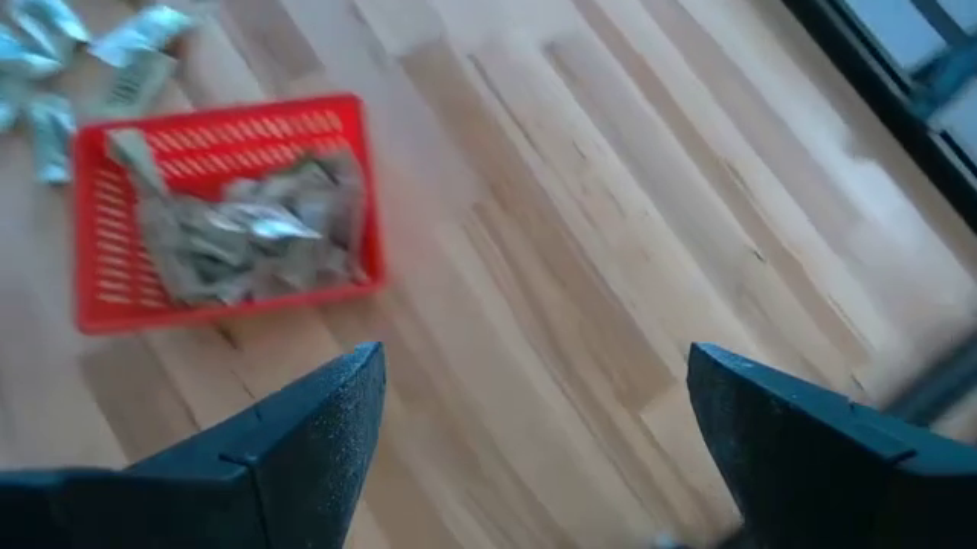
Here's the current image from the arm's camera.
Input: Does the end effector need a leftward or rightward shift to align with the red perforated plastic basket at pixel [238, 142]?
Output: Left, I think.
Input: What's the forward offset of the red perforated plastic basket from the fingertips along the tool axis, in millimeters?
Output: That'd be 204 millimetres.
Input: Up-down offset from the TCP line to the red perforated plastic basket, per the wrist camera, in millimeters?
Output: The red perforated plastic basket is 27 millimetres up.
